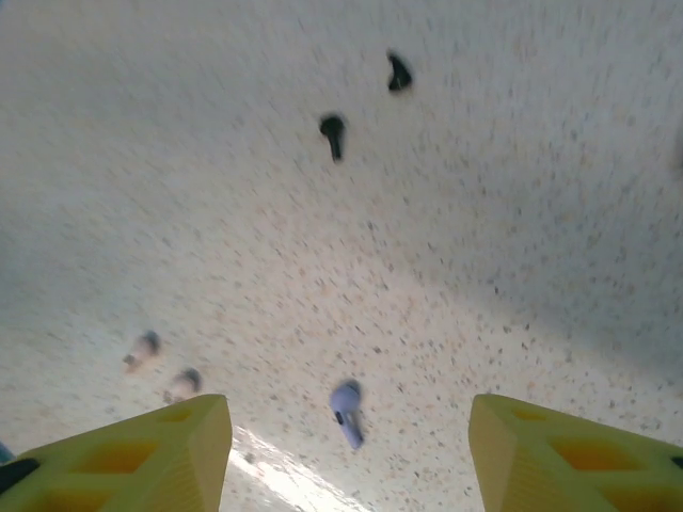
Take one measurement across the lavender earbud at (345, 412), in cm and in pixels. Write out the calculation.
Real span: about 3.0 cm
Edges: (343, 383), (348, 441)
Span in pixels = sqrt((348 - 343)^2 + (441 - 383)^2) = 58 px
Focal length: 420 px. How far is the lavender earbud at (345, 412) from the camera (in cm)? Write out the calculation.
Distance = focal length * real span / span in pixels = 420 * 3.0 / 58 = 21.7 cm
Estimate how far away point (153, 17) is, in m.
0.371
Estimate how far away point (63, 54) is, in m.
0.403
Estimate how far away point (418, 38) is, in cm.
27.6
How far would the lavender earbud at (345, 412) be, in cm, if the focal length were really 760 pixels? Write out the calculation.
Distance = focal length * real span / span in pixels = 760 * 3.0 / 58 = 39.3 cm
